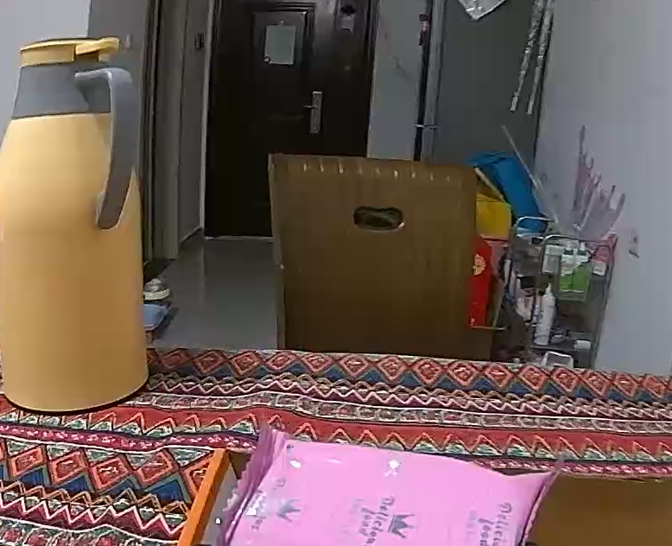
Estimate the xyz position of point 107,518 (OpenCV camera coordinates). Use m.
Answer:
(-0.145, 0.147, 0.363)

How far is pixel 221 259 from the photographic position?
4.15 meters

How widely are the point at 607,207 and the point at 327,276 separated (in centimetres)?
134.1

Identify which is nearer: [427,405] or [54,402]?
[54,402]

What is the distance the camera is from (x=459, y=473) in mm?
148

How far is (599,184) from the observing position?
2.15m

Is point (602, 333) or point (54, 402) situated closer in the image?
point (54, 402)

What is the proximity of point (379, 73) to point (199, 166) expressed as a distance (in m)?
1.47

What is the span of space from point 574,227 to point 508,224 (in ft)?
0.94

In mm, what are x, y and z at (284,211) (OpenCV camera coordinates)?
(-89, -109, 1127)

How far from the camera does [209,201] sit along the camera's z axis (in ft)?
15.81

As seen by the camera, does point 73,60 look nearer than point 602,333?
Yes

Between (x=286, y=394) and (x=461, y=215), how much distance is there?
73.9 centimetres

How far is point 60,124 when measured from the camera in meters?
0.47

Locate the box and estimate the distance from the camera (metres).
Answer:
[645, 512], 0.332 metres

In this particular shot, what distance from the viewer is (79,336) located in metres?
0.50

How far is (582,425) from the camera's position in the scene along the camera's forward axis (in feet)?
1.76

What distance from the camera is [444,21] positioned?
284.5 cm
